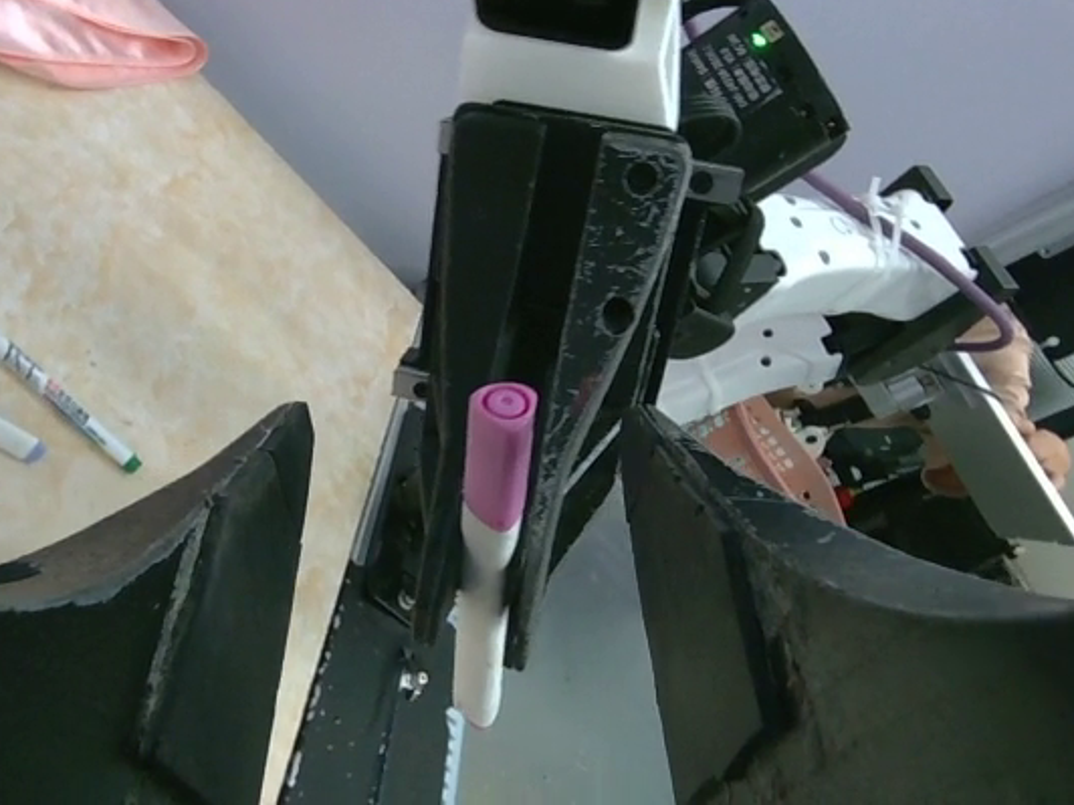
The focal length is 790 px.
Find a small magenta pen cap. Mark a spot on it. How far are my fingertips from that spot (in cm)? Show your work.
Where the fingertips would meet: pixel (469, 423), depth: about 14.9 cm
Small magenta pen cap: pixel (501, 410), depth: about 14.3 cm
Ahead = object depth - fingertip depth = 14.3 - 14.9 = -0.6 cm
Right of the fingertips: about 0.6 cm
Down from the fingertips: about -0.3 cm
Distance = sqrt(ahead^2 + right^2 + down^2) = sqrt((-0.6)^2 + 0.6^2 + (-0.3)^2) = 0.9 cm
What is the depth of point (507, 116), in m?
0.193
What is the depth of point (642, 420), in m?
0.126
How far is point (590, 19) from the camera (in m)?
0.190
